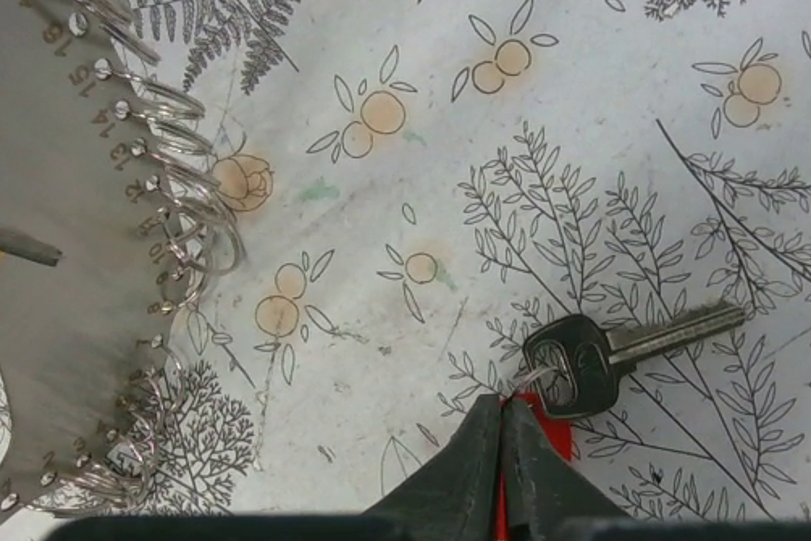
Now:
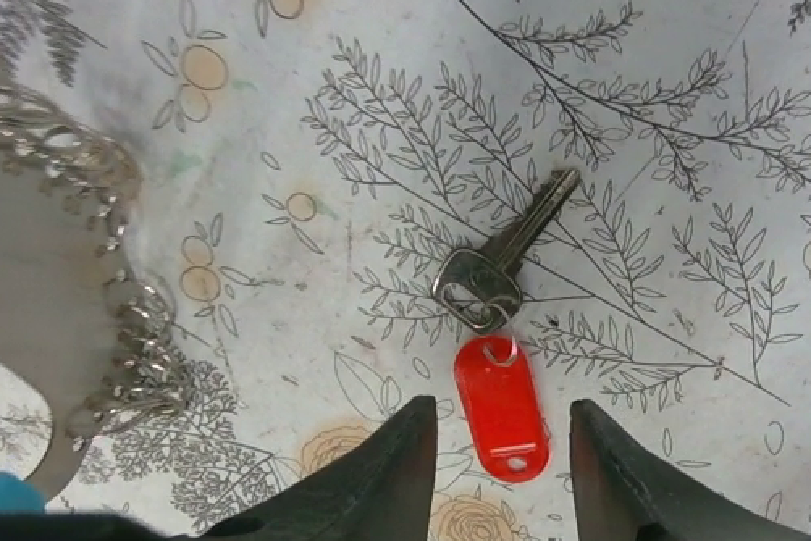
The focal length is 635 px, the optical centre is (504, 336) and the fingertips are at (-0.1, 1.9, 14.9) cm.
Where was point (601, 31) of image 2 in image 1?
[792, 187]
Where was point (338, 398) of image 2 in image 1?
[371, 492]
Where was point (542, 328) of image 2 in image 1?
[640, 479]
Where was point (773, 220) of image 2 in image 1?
out of view
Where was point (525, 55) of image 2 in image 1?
[708, 188]
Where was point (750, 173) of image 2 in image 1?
out of view
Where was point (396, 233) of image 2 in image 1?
[512, 324]
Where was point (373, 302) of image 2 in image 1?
[458, 393]
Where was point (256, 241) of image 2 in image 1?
[357, 289]
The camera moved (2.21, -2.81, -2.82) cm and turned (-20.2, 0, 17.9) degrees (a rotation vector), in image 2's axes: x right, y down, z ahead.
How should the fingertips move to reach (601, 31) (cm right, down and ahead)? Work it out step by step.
In image 1: (792, 187)
Lens distortion: small
Corrected for the turn = (792, 187) rotated by (20.2, 0, -17.9) degrees = (738, -185)
Disparity in y = -185 - 31 = -216 px
Pixels from centre = -185 - 336 = -521 px
Depth = (focal length * move down - pixels from centre * move ahead) / disparity = (635 * (-2.81) - (-521) * (-2.82)) / (-216) = (-1784.35 - 1469.22) / (-216) = -3253.57 / (-216) = 15.1 cm
Right of the camera = (x - centre x) * depth / focal length = (601 - 504) * 15.1 / 635 = 2.3 cm
Down from the camera = (y - centre y) * depth / focal length = (31 - 336) * 15.1 / 635 = -7.3 cm
Offset = (right, down, depth) - fingertips = (2.3, -7.3, 15.1) - (-0.1, 1.9, 14.9) = (2.4, -9.2, 0.2) cm
Between the fingers? no
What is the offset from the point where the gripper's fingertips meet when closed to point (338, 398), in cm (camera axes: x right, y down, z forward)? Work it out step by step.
In image 1: (371, 492)
Lens distortion: small
Corrected for the turn = (371, 492) rotated by (20.2, 0, -17.9) degrees = (394, 301)
Disparity in y = 301 - 398 = -97 px
Pixels from centre = 301 - 336 = -35 px
Depth = (focal length * move down - pixels from centre * move ahead) / disparity = (635 * (-2.81) - (-35) * (-2.82)) / (-97) = (-1784.35 - 98.7) / (-97) = -1883.05 / (-97) = 19.4 cm
Right of the camera = (x - centre x) * depth / focal length = (338 - 504) * 19.4 / 635 = -5.1 cm
Down from the camera = (y - centre y) * depth / focal length = (398 - 336) * 19.4 / 635 = 1.9 cm
Offset = (right, down, depth) - fingertips = (-5.1, 1.9, 19.4) - (-0.1, 1.9, 14.9) = (-5.0, 0.0, 4.5) cm
Between the fingers? no
